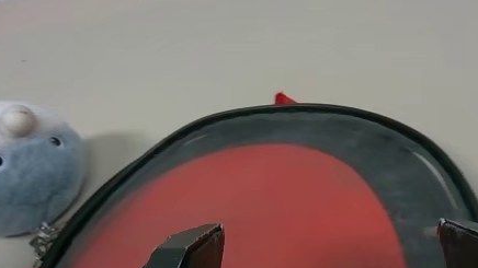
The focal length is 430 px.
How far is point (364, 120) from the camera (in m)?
0.212
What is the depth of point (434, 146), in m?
0.189
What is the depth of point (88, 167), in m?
0.272
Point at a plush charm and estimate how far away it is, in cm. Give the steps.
Location: (9, 158)
Endpoints: (9, 102), (9, 235)
Span in the image = 235 - 102 = 133 px
True span ≈ 7.5 cm
Distance from the camera = focal length · true span / span in the image = 430 · 7.5 / 133 = 24.2 cm
